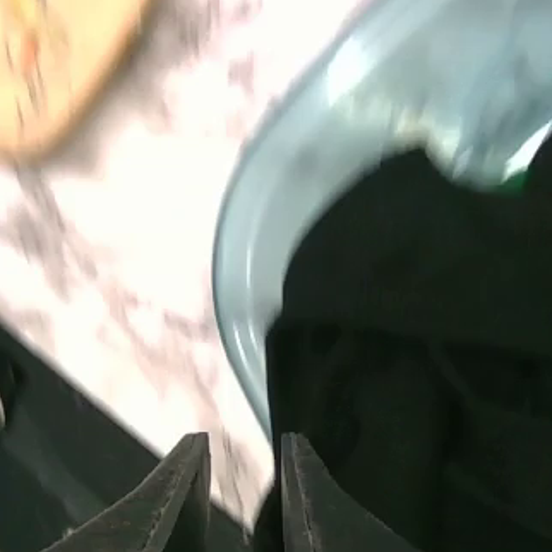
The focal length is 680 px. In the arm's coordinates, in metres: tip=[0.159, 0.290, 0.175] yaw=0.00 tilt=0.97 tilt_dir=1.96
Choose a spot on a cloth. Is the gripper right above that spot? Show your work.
Cloth: pixel (510, 383)
Spot straight below the gripper: (440, 404)
Gap right in the picture ≈ 0.045 m
Gap up in the picture ≈ 0.012 m
Picture right, in the arm's axes = (cos(yaw), sin(yaw)) = (cos(0.00), sin(0.00)) = (1.000, 0.000)
Picture up, in the arm's axes = (-sin(yaw), cos(yaw)) = (0.000, 1.000)
Move = gap right · picture right + gap up · picture up = 0.045 · (1.000, 0.000) + 0.012 · (0.000, 1.000) = (0.045, 0.012) m
New position = tip + move = (0.159, 0.290) + (0.045, 0.012) = (0.204, 0.302) m
Distance to move = √(0.045² + 0.012²) = 0.047 m
Lined up (within 0.02 m)? 0.047 ≥ 0.02, so no
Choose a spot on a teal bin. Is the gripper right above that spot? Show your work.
Teal bin: pixel (510, 26)
Spot straight below the gripper: (440, 404)
Gap right in the picture ≈ 0.031 m
Gap up in the picture ≈ 0.154 m
Picture right, in the arm's axes = (cos(yaw), sin(yaw)) = (cos(0.00), sin(0.00)) = (1.000, 0.000)
Picture up, in the arm's axes = (-sin(yaw), cos(yaw)) = (0.000, 1.000)
Move = gap right · picture right + gap up · picture up = 0.031 · (1.000, 0.000) + 0.154 · (0.000, 1.000) = (0.031, 0.154) m
New position = tip + move = (0.159, 0.290) + (0.031, 0.154) = (0.190, 0.444) m
Distance to move = √(0.031² + 0.154²) = 0.157 m
Lined up (within 0.02 m)? 0.157 ≥ 0.02, so no
